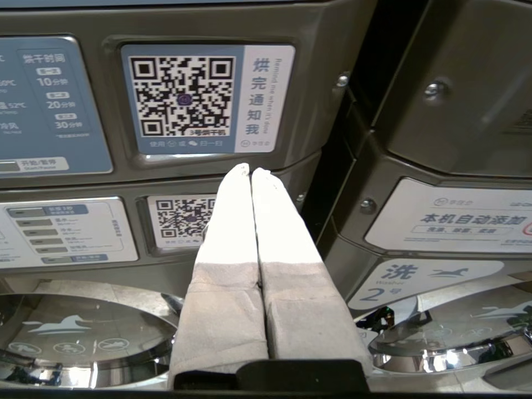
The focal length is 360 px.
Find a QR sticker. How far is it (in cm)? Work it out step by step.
Position in the image: (183, 85)
Edge pixels: (134, 96), (233, 96)
Apparent size = 233 − 134 = 99 px
Real size ≈ 6.1 cm
Distance = focal length × real size ÷ apparent size = 360 × 6.1 ÷ 99 = 22.2 cm
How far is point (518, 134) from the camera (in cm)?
25.9
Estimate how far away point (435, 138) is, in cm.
27.5
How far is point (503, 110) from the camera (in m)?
0.24
